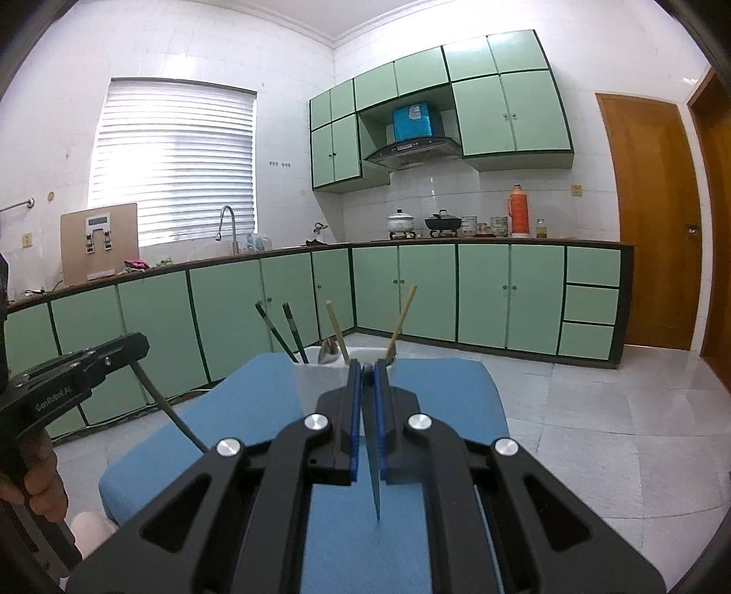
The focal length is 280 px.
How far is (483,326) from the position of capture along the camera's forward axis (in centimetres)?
176.1

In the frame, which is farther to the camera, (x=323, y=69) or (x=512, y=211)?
(x=323, y=69)

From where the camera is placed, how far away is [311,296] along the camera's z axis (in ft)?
6.717

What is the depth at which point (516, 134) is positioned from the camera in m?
1.395

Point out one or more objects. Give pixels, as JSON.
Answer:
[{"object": "like metal stick", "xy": [373, 466]}]

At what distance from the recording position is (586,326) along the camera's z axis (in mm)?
1306

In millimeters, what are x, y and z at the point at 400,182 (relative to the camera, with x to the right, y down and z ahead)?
(317, -1111, 2499)

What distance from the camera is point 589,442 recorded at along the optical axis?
772 mm

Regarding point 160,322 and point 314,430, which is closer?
point 314,430

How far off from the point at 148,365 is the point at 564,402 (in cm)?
218.2

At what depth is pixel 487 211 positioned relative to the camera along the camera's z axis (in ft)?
6.750

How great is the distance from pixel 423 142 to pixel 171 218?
1.923 m

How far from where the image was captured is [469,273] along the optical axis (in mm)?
1753

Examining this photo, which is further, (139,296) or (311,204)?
(311,204)

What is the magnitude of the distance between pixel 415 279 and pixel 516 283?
2.383 ft

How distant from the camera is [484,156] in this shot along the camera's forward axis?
1610mm

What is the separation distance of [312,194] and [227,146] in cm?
100.6

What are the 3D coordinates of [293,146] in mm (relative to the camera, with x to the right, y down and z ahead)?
(-711, -1484, 2383)
